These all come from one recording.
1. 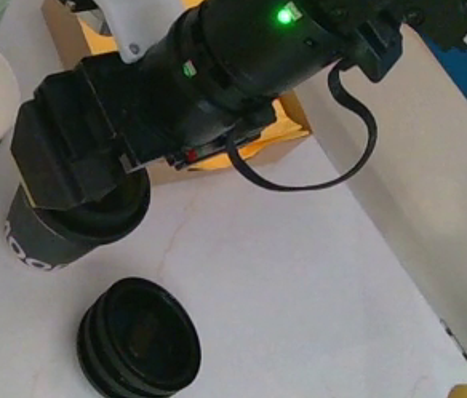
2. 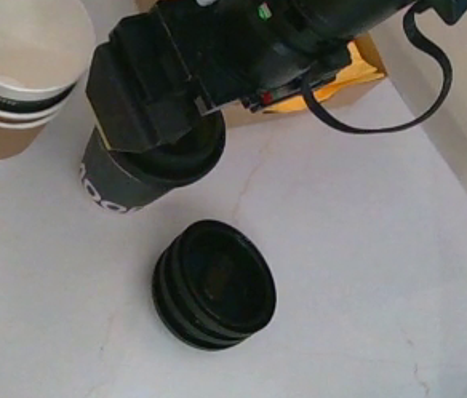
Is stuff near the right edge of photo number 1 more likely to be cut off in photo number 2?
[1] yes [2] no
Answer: [1]
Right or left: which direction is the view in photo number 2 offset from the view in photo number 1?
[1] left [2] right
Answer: [1]
